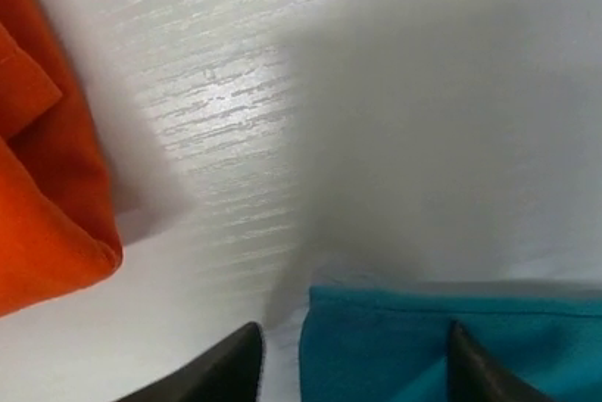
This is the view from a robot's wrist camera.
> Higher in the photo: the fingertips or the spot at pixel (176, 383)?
the fingertips
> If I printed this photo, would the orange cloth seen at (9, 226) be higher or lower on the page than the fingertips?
higher
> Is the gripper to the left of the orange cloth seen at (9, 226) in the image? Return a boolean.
false
